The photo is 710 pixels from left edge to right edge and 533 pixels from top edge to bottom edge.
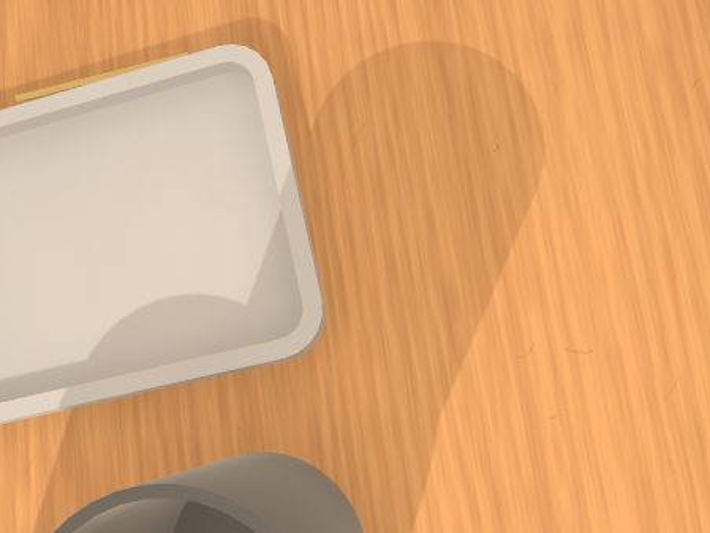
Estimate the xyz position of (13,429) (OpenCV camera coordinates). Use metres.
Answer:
(-0.128, 0.061, 0.269)

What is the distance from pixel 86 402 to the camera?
25.8 cm

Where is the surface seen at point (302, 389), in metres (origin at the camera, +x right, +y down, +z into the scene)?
(-0.019, 0.044, 0.264)

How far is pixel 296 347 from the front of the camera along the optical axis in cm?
25.6

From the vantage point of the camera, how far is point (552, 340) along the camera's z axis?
26.2cm

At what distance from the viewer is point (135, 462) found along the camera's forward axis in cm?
26.4

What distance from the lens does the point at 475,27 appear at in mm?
283

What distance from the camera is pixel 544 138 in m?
0.274

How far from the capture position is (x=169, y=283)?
0.272m

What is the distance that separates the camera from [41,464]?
26.6 centimetres
